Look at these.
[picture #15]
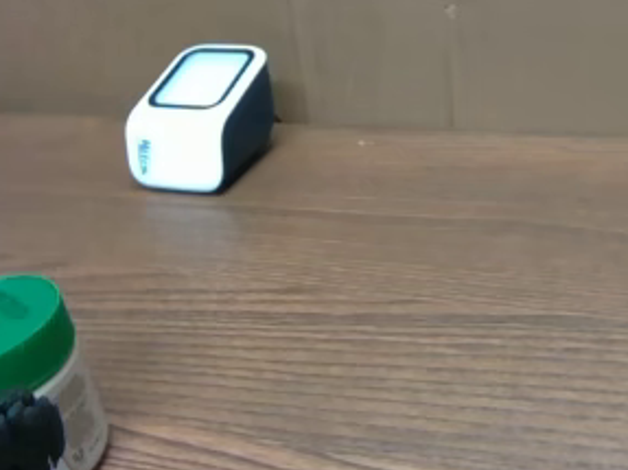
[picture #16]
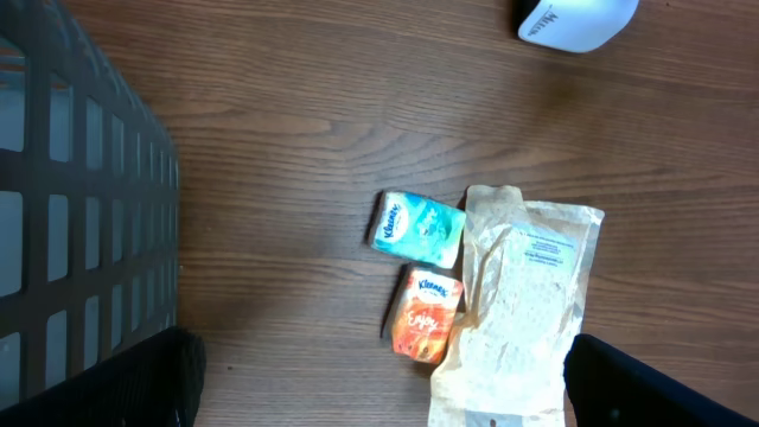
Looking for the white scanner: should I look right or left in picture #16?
right

